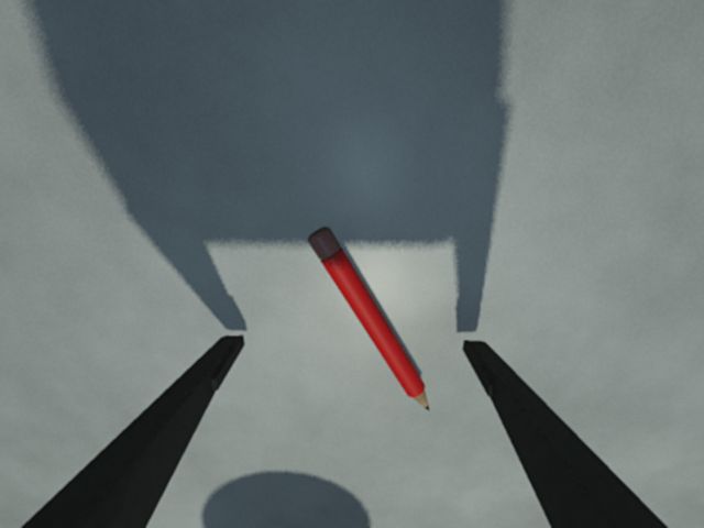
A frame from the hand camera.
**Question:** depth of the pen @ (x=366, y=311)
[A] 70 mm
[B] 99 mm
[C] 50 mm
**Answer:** B

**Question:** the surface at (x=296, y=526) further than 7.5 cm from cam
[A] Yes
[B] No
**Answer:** A

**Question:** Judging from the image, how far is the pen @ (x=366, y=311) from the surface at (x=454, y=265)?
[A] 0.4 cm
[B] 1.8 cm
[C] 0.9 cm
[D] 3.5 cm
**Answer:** D

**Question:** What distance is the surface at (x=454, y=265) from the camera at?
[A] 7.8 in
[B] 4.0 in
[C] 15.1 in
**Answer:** B

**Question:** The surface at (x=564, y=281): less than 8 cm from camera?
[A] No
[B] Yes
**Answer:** A

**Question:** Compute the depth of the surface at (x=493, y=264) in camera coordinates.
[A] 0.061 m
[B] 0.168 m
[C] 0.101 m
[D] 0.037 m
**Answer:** C

